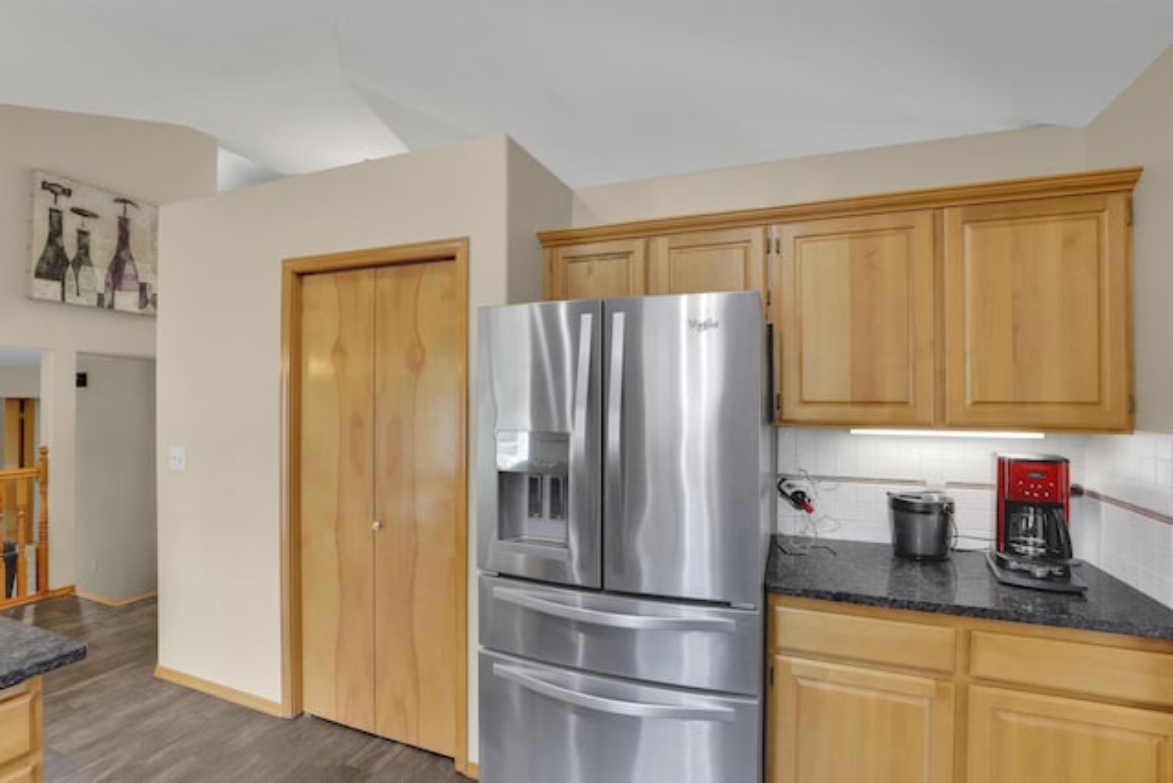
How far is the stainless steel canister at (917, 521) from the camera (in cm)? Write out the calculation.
Edge pixels: (921, 490), (921, 561)
Physical size ≈ 26.0 cm
Size in pixels = 561 - 490 = 71 px
Focal length ≈ 560 px
Depth = focal length · physical size / size in pixels = 560 · 26.0 / 71 = 205.1 cm
